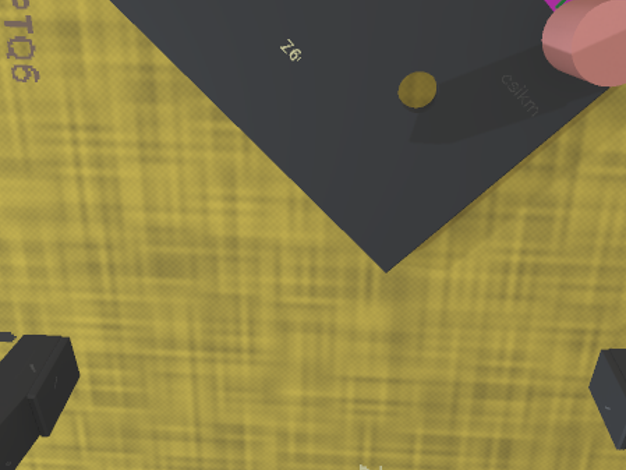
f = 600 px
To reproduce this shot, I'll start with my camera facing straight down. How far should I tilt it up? 22°
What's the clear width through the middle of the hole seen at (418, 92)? 11 millimeters
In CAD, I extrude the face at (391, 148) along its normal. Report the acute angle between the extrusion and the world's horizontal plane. 90°
